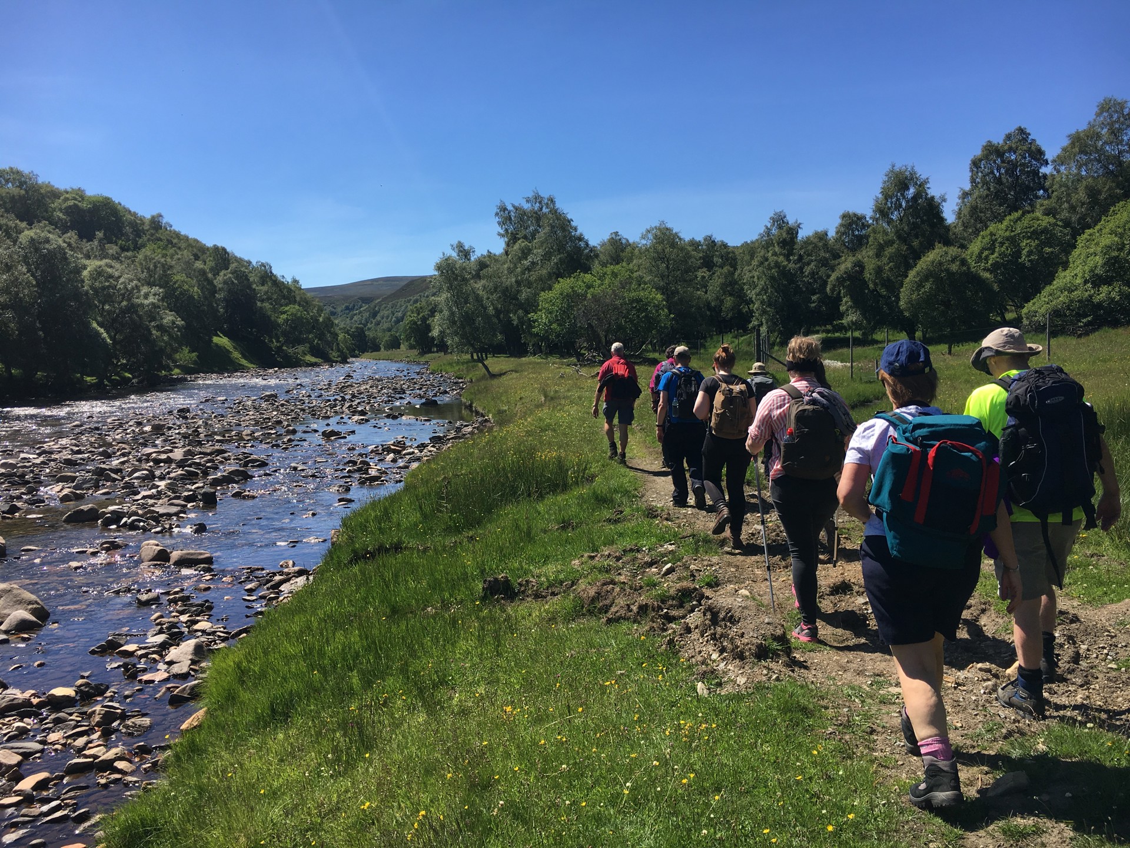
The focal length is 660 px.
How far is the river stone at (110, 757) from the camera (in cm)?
744.1
